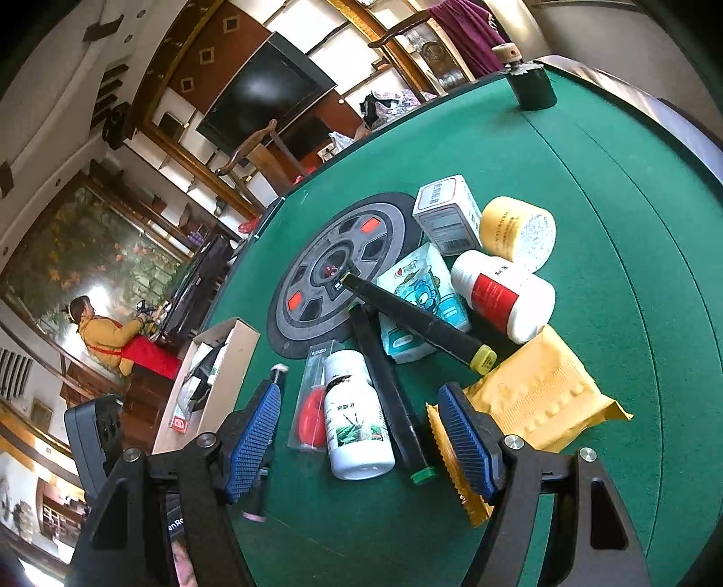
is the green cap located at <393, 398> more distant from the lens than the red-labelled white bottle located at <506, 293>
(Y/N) Y
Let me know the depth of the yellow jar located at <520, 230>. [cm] 12.6 centimeters
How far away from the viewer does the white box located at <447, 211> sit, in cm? 16.7 centimeters
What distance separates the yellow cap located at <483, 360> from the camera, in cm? 11.6 centimeters
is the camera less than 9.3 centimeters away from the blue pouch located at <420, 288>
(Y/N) N
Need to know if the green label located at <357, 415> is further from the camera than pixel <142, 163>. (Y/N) N
